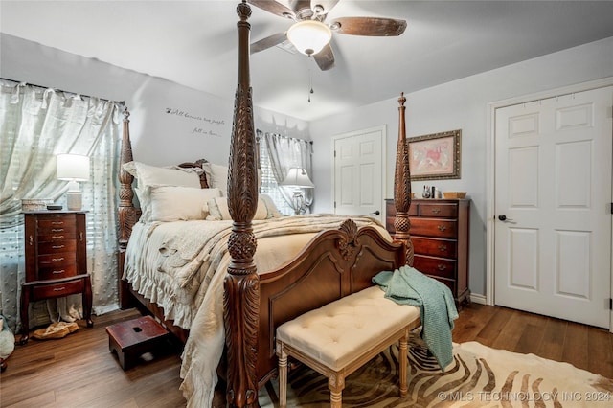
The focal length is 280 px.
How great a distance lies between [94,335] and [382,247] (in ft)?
8.16

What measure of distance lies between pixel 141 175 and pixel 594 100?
4234 mm

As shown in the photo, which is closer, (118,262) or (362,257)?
(362,257)

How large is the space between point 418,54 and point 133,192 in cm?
318

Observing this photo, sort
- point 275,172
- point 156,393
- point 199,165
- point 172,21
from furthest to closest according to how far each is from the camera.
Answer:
point 275,172 > point 199,165 > point 172,21 > point 156,393

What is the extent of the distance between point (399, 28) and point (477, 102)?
1.89 m

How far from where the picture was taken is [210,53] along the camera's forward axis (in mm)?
2701

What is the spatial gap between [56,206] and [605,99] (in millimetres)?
4886

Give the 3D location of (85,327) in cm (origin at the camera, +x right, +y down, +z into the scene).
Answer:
(-195, 109, 251)

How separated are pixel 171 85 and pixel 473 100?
3.51 m

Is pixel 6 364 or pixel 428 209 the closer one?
pixel 6 364

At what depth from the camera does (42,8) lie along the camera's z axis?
6.82ft

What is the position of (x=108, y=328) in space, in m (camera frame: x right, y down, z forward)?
(-1.46, 0.92, 2.10)

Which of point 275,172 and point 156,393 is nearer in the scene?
point 156,393

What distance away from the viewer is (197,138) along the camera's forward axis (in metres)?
3.64

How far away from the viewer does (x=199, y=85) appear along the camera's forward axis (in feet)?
11.3

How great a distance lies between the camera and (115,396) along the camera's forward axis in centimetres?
164

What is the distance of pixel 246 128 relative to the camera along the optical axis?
1.27m

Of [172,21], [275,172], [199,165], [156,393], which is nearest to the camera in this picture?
[156,393]

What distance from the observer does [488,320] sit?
2.71 m

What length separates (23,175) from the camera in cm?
242

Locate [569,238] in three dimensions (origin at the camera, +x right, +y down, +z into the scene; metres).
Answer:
(2.48, 0.32, 2.68)

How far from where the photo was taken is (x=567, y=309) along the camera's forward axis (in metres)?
2.68
